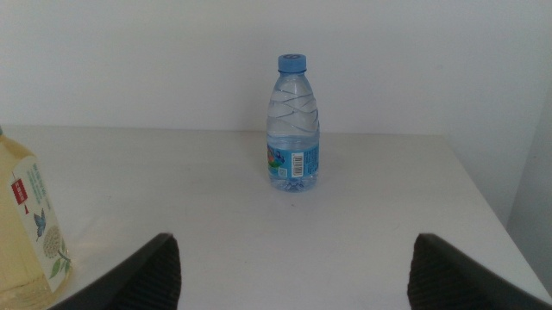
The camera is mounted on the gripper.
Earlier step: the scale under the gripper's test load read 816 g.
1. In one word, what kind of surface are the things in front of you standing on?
Table
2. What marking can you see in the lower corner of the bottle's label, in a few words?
A barcode on white
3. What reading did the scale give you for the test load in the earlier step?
The scale read 816 g.
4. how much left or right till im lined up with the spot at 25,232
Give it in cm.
Left by 20.0 cm.
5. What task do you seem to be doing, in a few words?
Probably reaching for a bottle
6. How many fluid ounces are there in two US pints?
32 US fluid ounces
